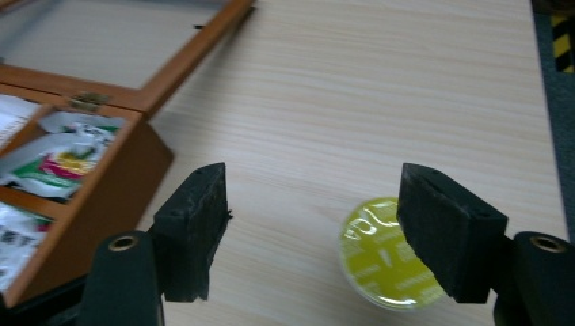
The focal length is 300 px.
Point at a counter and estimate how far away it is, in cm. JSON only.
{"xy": [379, 87], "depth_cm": 23.8}
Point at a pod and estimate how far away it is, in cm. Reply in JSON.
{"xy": [384, 256], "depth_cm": 13.7}
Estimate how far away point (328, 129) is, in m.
0.222
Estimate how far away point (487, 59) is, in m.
0.244
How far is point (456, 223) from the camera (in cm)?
6.9
